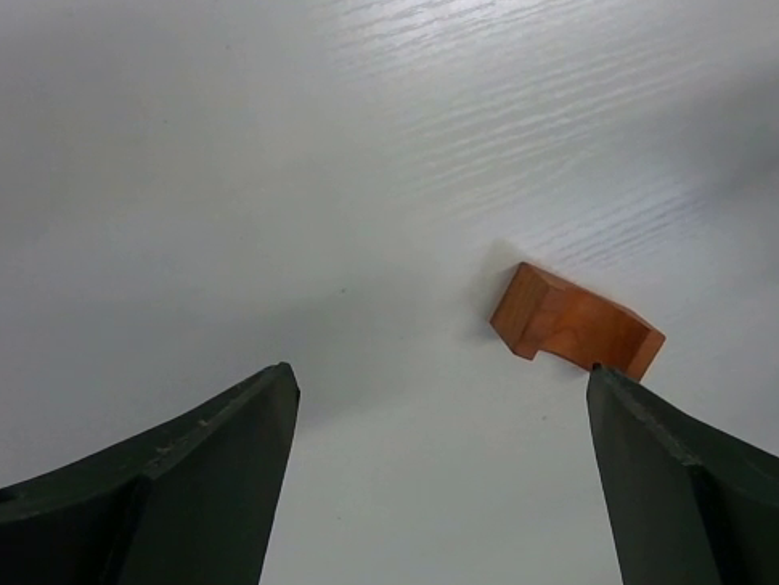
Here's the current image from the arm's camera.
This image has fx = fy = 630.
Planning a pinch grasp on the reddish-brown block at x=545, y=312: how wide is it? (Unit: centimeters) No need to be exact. 3
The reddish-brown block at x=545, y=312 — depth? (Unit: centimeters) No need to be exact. 23
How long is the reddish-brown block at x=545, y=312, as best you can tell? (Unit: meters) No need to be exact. 0.06
